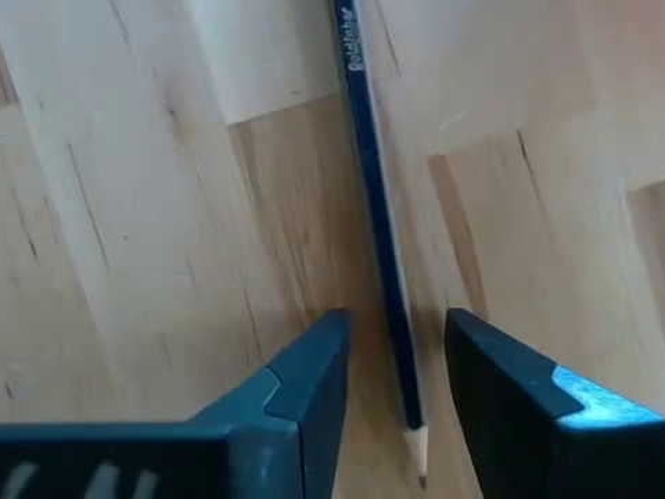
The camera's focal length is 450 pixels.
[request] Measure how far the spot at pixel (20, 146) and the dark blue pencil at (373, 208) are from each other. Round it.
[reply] ~0.08 m
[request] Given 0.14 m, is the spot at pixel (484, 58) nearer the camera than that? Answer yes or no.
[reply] Yes
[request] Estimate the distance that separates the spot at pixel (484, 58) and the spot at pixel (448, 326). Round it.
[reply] 0.07 m or so.
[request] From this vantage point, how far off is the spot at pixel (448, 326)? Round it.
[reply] 0.10 m.
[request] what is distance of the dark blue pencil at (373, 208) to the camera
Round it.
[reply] Close to 0.11 m.
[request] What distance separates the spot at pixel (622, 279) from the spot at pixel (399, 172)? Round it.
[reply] approx 0.06 m
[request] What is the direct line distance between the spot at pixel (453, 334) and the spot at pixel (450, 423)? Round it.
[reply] That's roughly 0.03 m.
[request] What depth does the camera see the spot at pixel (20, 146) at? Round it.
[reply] 0.11 m or so.
